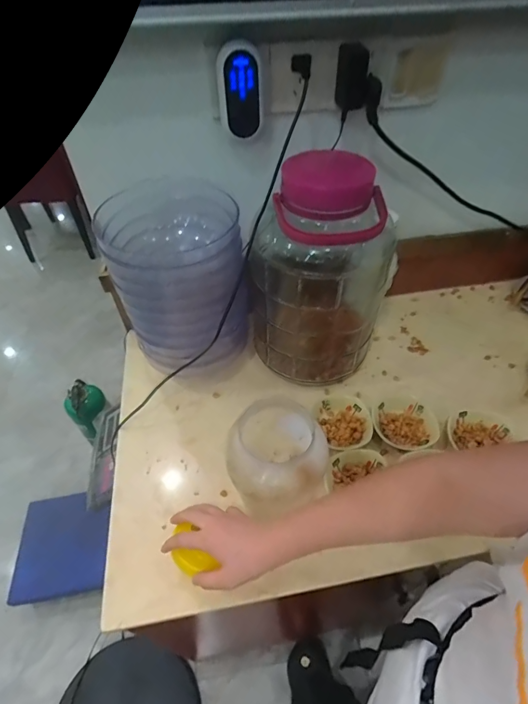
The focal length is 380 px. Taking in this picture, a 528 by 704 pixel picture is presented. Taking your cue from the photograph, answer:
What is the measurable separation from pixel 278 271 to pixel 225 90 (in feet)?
0.811

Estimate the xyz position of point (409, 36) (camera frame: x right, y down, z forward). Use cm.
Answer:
(19.0, -41.1, 49.6)

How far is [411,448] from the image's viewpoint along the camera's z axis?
1.966ft

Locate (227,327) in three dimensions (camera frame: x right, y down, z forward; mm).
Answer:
(-61, -42, 641)

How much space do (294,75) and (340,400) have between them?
49.8 centimetres

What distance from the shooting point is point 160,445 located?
2.048 ft

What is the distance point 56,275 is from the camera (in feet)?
6.392

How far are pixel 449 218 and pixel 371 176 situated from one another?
0.375 metres

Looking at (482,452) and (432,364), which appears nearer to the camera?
(482,452)

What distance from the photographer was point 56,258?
2.151m

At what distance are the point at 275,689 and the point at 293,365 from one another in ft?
3.076

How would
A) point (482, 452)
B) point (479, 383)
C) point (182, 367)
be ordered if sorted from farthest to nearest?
1. point (479, 383)
2. point (182, 367)
3. point (482, 452)

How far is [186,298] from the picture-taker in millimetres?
524

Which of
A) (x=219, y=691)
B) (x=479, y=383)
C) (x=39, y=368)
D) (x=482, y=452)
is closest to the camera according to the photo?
(x=482, y=452)

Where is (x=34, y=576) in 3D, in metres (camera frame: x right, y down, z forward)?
(-0.622, 0.610, 1.034)

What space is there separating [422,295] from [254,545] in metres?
0.668

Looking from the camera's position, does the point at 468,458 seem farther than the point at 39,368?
No

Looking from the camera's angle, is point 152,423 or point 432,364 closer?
point 152,423

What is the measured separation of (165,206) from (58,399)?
1205 mm

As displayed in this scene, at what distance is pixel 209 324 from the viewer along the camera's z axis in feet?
1.891

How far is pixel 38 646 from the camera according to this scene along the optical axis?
107.0cm

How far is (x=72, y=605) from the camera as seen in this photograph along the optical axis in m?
1.129

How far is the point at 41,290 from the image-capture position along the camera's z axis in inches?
75.52
